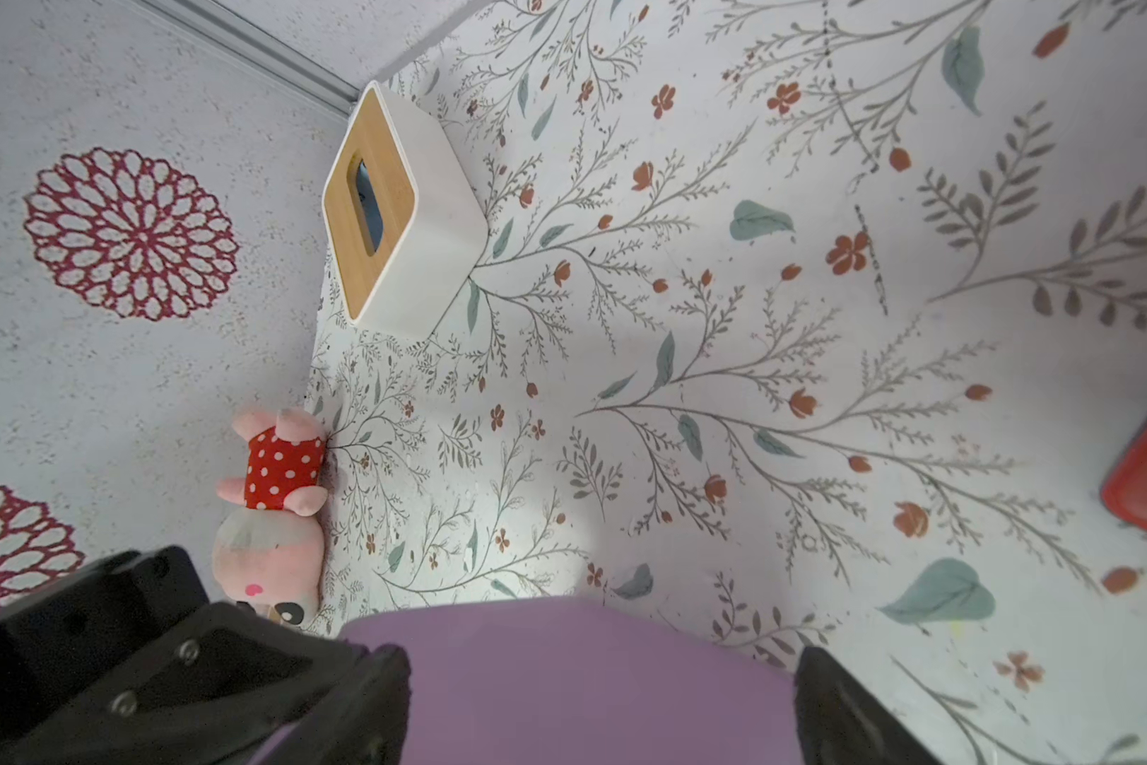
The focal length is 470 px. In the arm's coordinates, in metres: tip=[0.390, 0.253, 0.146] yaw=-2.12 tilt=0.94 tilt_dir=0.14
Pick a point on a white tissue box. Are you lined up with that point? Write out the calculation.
White tissue box: at (435, 226)
Where the gripper would land, going straight down: (816, 595)
Error right in the image ≈ -0.223 m
Error up in the image ≈ 0.215 m
Image right, in the arm's axes = (cos(yaw), sin(yaw)) = (cos(-2.12), sin(-2.12)) = (-0.522, -0.853)
Image up, in the arm's axes = (-sin(yaw), cos(yaw)) = (0.853, -0.522)
Move = error right · image right + error up · image up = -0.223 · (-0.522, -0.853) + 0.215 · (0.853, -0.522) = (0.300, 0.078) m
Goal = tip + move = (0.390, 0.253) + (0.300, 0.078) = (0.690, 0.331) m
Distance to move = √(0.300² + 0.078²) = 0.310 m
Lined up (within 0.02 m)? 0.310 ≥ 0.02, so no
